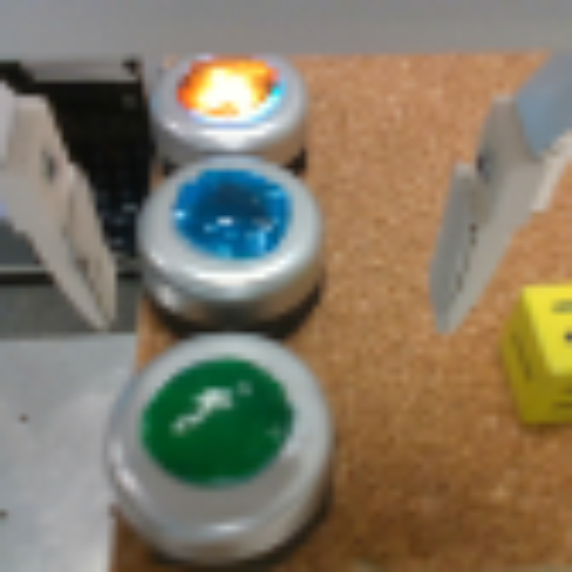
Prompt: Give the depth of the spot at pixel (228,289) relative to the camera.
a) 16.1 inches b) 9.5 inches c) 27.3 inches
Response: b

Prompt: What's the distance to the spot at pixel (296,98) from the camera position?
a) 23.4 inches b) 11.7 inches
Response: b

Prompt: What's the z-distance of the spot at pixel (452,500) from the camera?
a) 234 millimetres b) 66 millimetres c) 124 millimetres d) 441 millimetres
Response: a

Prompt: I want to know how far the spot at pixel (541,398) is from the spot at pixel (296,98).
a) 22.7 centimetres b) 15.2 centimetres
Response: b

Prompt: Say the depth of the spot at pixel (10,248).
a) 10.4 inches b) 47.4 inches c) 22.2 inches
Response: b

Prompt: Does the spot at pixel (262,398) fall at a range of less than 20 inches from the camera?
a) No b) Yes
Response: b

